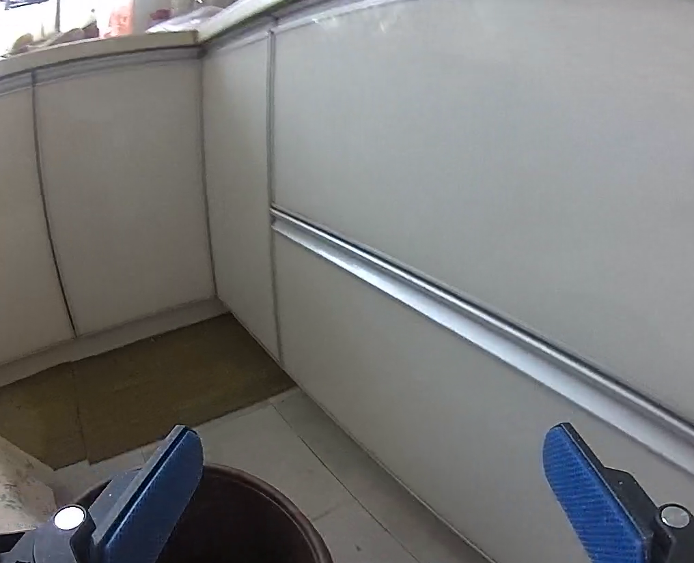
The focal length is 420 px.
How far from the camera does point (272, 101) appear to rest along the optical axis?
2.020 ft

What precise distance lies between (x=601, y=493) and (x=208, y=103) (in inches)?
39.04

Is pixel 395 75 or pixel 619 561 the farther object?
pixel 395 75

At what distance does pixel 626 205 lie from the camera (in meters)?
0.239

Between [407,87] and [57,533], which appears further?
[407,87]

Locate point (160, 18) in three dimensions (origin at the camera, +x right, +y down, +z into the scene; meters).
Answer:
(-0.646, -0.905, 1.133)

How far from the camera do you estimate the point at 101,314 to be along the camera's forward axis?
3.058 feet

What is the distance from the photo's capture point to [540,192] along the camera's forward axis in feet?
0.976

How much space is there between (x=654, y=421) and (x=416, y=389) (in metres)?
0.284

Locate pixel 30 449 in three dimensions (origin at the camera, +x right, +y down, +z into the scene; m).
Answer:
(-0.686, 0.336, 0.656)

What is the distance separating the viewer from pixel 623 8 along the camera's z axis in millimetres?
195

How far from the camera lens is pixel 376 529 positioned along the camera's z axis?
57.7 centimetres

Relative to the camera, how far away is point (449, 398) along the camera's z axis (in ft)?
1.436

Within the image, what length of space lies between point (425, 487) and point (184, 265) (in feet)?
2.632

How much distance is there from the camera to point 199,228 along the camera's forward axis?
1020 millimetres

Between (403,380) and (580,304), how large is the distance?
26.1 centimetres

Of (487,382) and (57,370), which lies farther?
(57,370)
